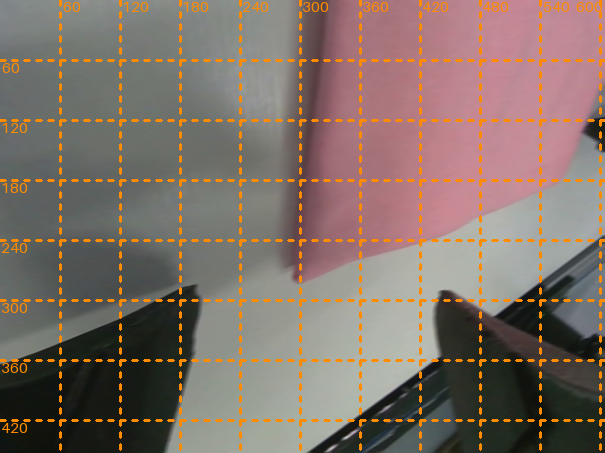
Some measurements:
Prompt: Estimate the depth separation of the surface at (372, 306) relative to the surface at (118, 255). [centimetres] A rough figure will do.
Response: 12 centimetres

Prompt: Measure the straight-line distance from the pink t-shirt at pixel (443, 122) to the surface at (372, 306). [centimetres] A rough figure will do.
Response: 13 centimetres

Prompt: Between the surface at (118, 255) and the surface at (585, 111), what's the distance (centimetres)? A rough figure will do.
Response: 30 centimetres

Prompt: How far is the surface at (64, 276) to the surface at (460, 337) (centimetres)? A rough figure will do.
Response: 12 centimetres

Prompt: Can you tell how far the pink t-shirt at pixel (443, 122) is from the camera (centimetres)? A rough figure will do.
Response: 18 centimetres

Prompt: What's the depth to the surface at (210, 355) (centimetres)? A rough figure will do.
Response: 19 centimetres

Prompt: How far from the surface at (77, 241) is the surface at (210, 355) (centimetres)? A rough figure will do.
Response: 9 centimetres

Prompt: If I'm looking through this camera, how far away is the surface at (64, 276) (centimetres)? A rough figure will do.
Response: 13 centimetres

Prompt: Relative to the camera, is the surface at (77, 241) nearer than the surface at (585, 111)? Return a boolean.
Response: True

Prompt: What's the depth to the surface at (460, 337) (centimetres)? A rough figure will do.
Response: 11 centimetres

